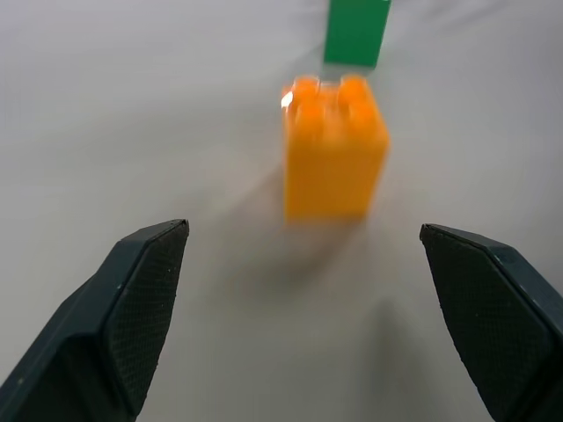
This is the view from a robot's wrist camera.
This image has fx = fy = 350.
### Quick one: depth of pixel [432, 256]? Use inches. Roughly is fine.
roughly 4 inches

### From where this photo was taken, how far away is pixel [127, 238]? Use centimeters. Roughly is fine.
roughly 8 centimeters

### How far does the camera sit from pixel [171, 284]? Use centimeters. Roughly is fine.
roughly 9 centimeters

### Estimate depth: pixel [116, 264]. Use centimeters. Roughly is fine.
roughly 7 centimeters

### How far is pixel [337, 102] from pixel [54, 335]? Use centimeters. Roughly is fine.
roughly 11 centimeters

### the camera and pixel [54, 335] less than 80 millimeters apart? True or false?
true

